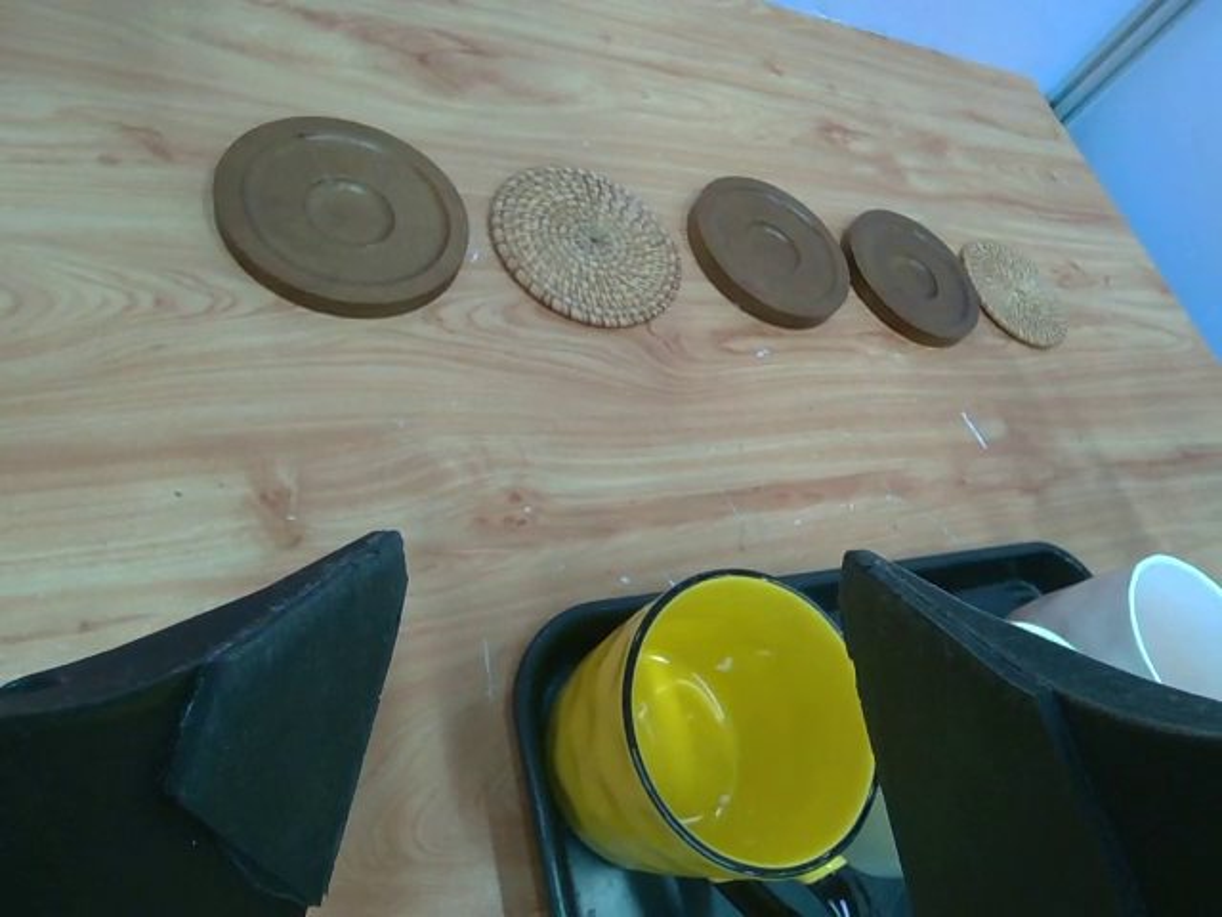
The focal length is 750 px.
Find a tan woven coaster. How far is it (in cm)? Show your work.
Location: (583, 247)
Edge pixels: (513, 175), (654, 316)
Apparent size = √((654 - 513)² + (316 - 175)²) = 199 px
Actual size ≈ 10.6 cm
Depth = focal length · actual size / apparent size = 750 · 10.6 / 199 = 39.9 cm
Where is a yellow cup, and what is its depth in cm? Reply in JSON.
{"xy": [711, 744], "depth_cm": 28.9}
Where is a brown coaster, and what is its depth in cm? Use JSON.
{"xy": [337, 214], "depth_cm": 33.5}
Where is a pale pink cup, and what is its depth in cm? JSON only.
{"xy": [1177, 635], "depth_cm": 34.8}
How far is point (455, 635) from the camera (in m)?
0.279
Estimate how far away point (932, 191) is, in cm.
58.8
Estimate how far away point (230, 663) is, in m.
0.085
